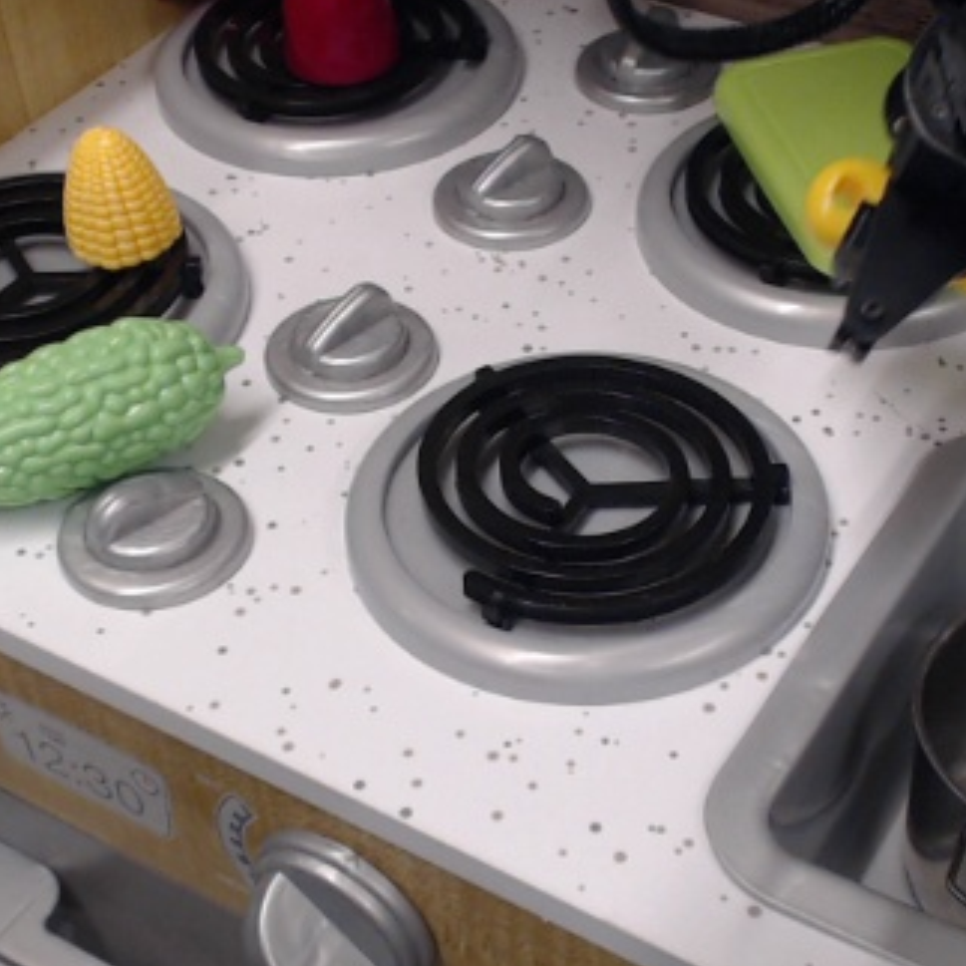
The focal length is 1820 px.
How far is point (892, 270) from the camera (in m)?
0.445
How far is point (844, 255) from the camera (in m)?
0.464
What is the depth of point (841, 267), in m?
0.473
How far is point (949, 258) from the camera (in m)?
0.445
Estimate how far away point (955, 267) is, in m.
0.445
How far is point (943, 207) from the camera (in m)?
0.447
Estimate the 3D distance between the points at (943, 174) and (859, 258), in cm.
3.7
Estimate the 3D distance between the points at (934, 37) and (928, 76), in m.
0.009
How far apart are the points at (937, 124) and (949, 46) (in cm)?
1.7
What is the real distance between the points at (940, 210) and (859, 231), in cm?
2.3
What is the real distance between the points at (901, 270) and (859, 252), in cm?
1.8
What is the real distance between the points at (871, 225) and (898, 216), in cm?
1.5
